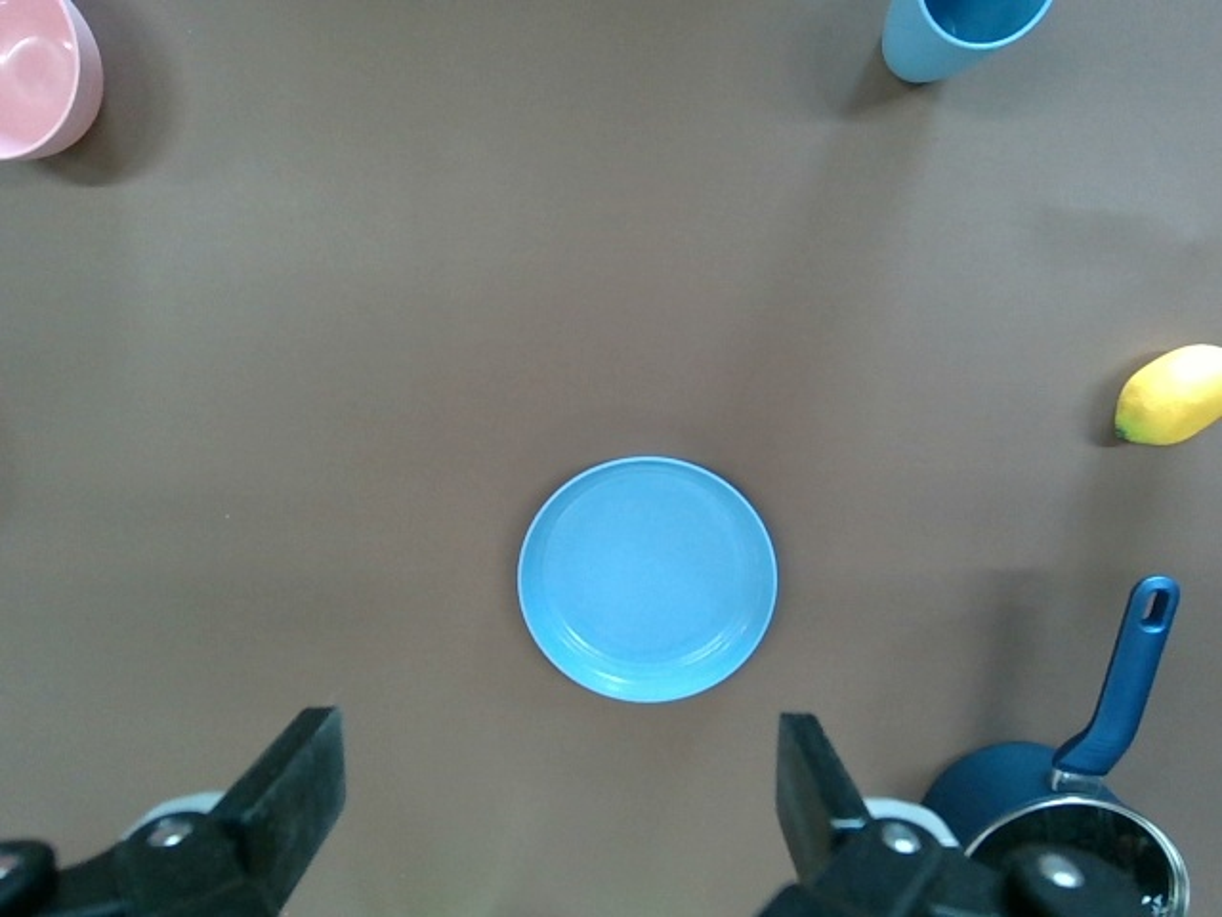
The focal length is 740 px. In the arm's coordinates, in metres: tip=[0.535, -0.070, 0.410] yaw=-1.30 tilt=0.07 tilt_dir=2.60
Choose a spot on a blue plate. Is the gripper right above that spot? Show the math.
Blue plate: pixel (646, 568)
Where the gripper would land: (623, 451)
Error right in the picture ≈ 0.018 m
Error up in the picture ≈ -0.093 m
Picture right, in the arm's axes = (cos(yaw), sin(yaw)) = (cos(-1.30), sin(-1.30)) = (0.267, -0.964)
Picture up, in the arm's axes = (-sin(yaw), cos(yaw)) = (0.964, 0.267)
Move = error right × picture right + error up × picture up = 0.018 × (0.267, -0.964) + (-0.093) × (0.964, 0.267) = (-0.085, -0.042) m
Goal = tip + move = (0.535, -0.070) + (-0.085, -0.042) = (0.450, -0.112) m
Distance to move = √((-0.085)² + (-0.042)²) = 0.095 m
Lined up (within 0.02 m)? 0.095 ≥ 0.02, so no
